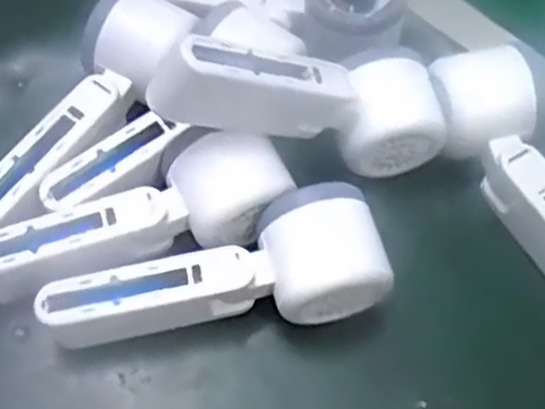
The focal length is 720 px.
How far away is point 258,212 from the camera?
1.175 ft

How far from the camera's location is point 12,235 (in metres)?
0.345

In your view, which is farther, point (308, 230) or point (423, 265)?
point (423, 265)

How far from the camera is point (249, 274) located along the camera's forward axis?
343 mm

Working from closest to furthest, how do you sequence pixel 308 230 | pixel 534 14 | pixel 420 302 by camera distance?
pixel 308 230
pixel 420 302
pixel 534 14

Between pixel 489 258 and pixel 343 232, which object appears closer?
pixel 343 232

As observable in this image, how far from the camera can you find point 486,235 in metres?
0.408

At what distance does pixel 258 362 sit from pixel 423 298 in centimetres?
9.4

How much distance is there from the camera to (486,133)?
1.290ft

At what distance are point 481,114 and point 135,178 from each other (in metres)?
0.185

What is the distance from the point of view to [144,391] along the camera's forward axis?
35.4cm

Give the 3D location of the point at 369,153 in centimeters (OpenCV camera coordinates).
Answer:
(5.1, -2.7, 38.3)

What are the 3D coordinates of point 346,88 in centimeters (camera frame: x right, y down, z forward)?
(3.7, -5.9, 36.8)

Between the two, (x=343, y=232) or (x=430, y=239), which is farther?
(x=430, y=239)

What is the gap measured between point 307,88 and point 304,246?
0.251 ft

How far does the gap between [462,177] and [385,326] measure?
0.335 feet

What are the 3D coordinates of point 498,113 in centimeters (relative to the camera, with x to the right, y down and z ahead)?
(12.0, -4.8, 38.9)

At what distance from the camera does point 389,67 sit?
1.304 feet

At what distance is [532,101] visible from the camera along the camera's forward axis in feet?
1.269

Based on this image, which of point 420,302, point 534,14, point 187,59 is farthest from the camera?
point 534,14

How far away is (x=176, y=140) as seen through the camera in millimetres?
372

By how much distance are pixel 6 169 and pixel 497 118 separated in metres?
0.256

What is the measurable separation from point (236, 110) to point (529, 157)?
15.5 cm
